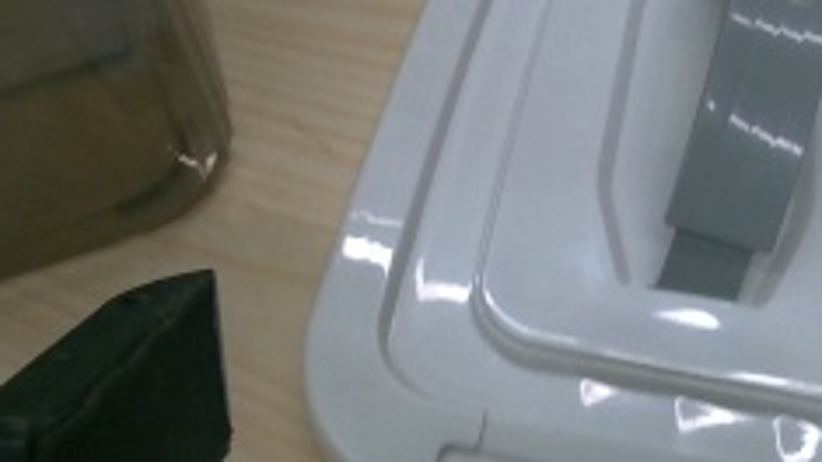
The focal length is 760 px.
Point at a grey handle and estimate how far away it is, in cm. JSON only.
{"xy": [750, 96], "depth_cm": 16.3}
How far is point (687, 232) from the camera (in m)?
0.17
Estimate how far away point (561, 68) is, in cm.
22.4
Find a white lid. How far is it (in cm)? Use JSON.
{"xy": [690, 201], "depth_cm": 16.7}
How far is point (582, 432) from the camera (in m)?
0.16
